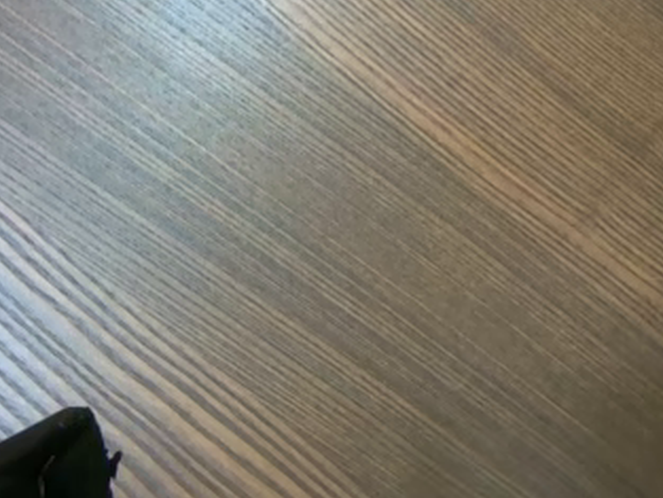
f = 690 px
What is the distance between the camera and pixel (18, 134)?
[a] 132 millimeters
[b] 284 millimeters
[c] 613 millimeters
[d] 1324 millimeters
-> b
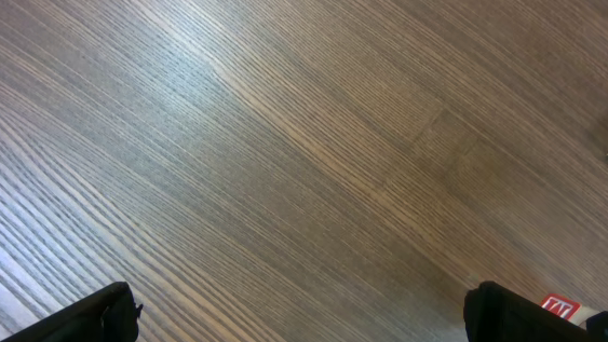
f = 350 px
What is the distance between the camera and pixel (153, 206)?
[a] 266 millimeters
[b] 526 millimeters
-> a
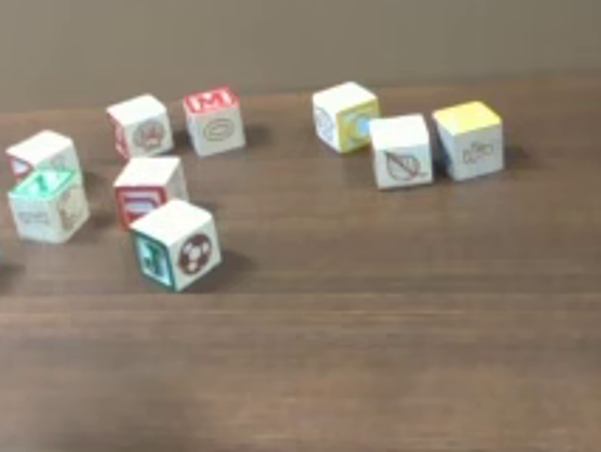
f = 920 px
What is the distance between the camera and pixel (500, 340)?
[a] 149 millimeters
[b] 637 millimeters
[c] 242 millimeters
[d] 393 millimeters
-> d
